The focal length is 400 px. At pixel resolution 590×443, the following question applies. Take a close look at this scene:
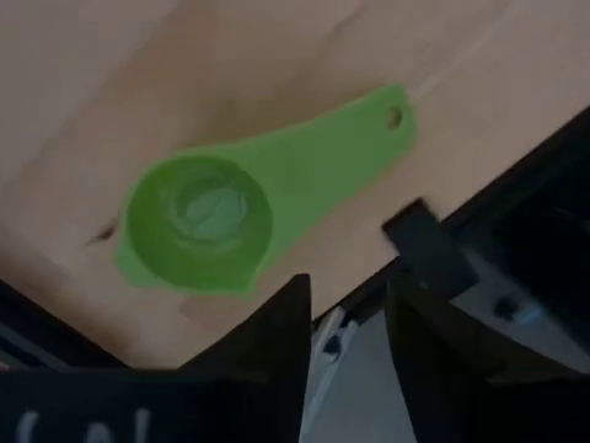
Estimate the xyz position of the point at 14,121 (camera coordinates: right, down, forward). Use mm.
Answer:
(-120, -43, 177)

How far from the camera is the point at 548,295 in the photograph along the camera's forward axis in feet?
0.72

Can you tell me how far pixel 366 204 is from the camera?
0.20 metres

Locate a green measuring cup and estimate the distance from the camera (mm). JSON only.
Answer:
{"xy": [198, 224], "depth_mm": 194}

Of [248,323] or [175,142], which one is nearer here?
[248,323]

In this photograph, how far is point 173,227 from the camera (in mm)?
190

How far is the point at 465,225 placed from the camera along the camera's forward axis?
0.20m

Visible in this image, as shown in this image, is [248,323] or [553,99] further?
[553,99]

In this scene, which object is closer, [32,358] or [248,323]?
[248,323]

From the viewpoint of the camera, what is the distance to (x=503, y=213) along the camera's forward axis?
0.20 m

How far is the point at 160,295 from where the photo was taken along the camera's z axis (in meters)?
0.21

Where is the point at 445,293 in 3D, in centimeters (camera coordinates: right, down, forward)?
(8.4, 4.0, 21.6)

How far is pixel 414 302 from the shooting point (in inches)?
3.25

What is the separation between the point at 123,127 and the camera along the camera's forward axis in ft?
0.59

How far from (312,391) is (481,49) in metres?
0.21

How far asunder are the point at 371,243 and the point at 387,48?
0.312ft

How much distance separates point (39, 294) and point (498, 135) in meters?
0.24
